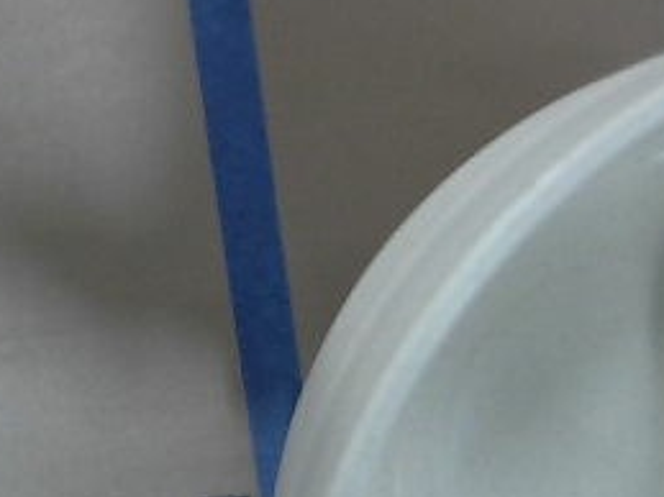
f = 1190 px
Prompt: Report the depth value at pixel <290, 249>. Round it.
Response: 20 centimeters

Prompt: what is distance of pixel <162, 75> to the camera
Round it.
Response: 19 centimeters

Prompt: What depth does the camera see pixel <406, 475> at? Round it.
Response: 21 centimeters

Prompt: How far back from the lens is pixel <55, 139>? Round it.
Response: 19 centimeters

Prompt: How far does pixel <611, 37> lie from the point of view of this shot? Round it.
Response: 20 centimeters

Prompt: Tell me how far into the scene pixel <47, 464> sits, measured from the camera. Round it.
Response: 20 centimeters

